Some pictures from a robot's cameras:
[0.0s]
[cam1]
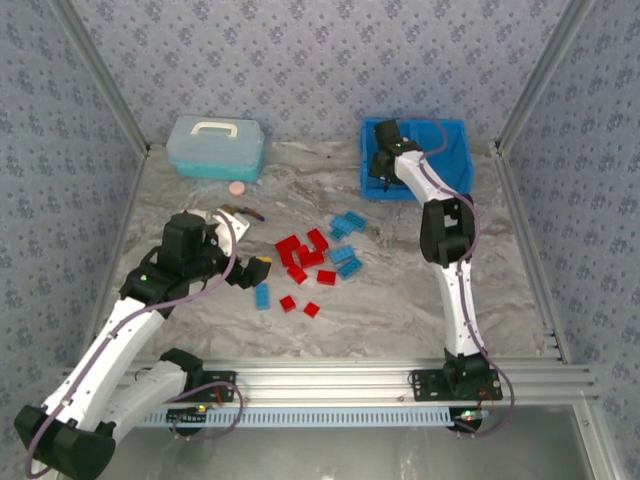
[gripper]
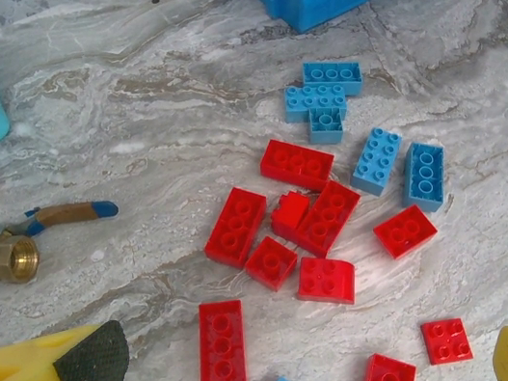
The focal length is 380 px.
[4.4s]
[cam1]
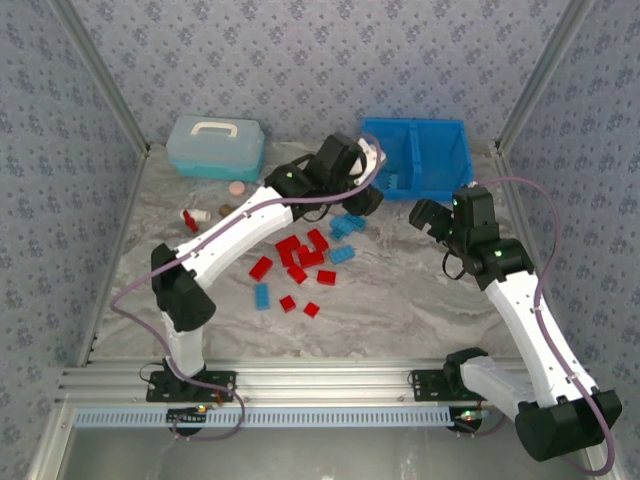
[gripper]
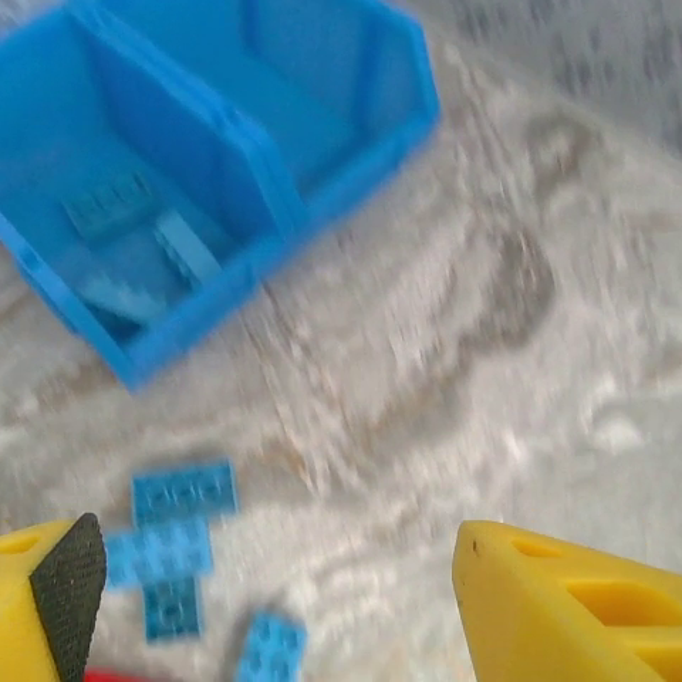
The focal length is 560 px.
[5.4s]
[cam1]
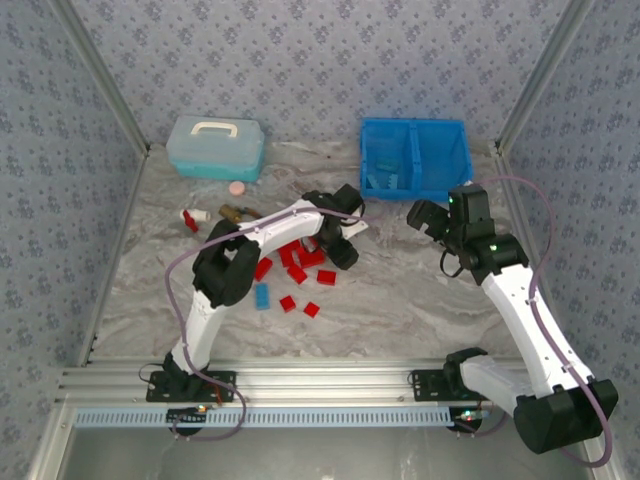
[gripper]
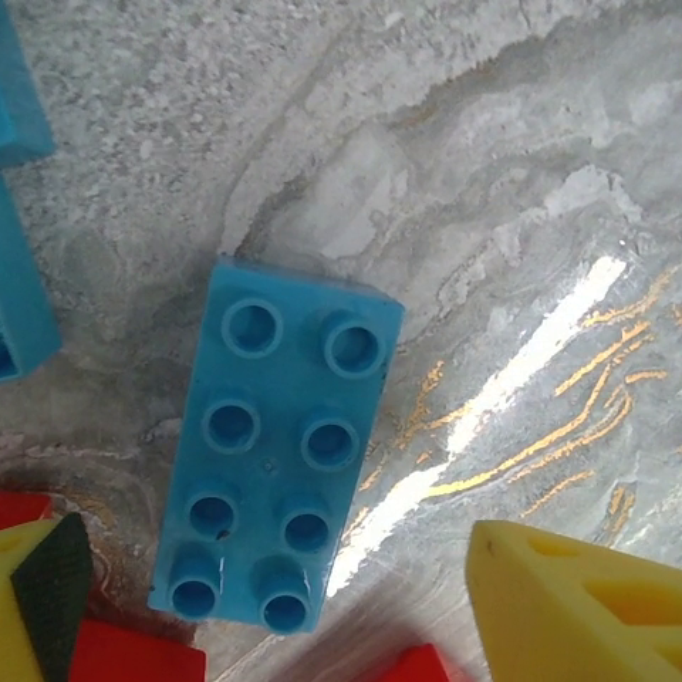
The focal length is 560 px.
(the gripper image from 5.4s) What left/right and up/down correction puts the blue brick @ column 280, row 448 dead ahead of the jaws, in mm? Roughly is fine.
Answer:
1 millimetre to the right and 16 millimetres up
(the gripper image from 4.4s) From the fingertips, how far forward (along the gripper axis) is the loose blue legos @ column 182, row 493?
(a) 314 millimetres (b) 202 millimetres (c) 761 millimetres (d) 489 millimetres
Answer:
b
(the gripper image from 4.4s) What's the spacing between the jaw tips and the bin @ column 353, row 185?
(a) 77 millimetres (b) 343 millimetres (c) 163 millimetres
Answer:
b
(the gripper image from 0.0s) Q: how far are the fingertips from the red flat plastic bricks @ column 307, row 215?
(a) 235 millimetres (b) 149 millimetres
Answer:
a
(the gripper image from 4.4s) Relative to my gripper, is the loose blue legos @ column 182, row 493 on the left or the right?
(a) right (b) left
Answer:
b
